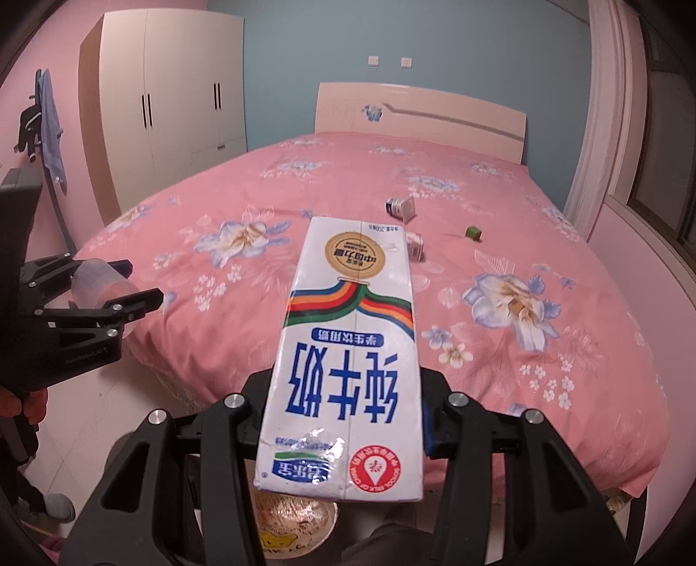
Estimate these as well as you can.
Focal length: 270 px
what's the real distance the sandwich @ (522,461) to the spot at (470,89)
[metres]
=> Sandwich not found.
